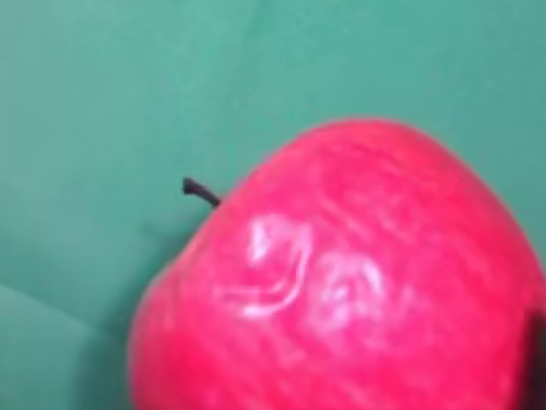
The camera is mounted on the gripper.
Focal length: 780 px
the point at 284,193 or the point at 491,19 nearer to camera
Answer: the point at 284,193
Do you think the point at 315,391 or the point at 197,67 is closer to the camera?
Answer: the point at 315,391
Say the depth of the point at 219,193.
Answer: about 7.7 in
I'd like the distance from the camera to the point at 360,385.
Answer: about 4.7 in
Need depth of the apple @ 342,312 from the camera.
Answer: about 4.7 in
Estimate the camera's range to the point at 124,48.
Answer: about 7.7 in
